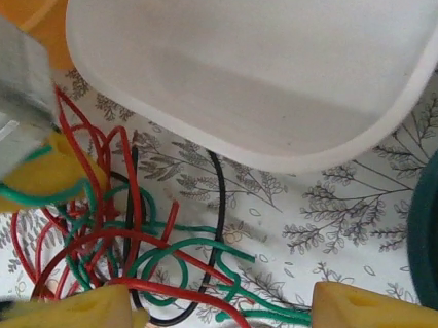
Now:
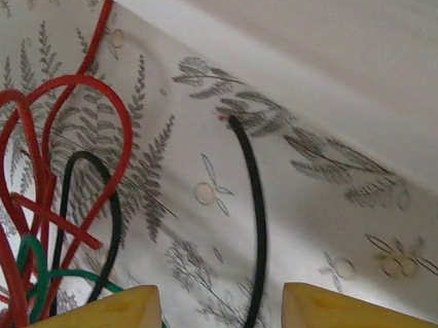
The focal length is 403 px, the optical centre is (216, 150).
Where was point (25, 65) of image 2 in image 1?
out of view
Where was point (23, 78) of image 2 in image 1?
out of view
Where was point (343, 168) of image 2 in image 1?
[206, 191]
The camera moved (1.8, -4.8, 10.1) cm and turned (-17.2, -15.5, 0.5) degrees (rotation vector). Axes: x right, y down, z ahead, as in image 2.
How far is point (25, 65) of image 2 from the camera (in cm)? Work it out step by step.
Match in image 1: out of view, so can't triangulate
Depth ≈ 20.4 cm
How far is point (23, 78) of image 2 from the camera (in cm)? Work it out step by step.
Match in image 1: out of view, so can't triangulate
Depth ≈ 20.6 cm
